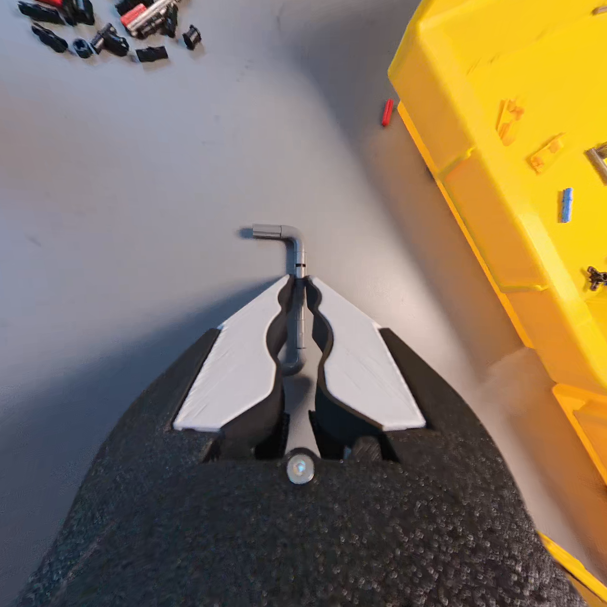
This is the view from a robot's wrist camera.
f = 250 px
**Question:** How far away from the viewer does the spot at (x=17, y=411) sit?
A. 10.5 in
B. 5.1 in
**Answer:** B.

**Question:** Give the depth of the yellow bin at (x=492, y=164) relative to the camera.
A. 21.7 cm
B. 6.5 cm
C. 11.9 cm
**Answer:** C.

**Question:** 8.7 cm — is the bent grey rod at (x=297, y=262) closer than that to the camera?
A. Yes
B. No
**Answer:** B.

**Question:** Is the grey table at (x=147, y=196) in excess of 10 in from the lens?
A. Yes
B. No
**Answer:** B.

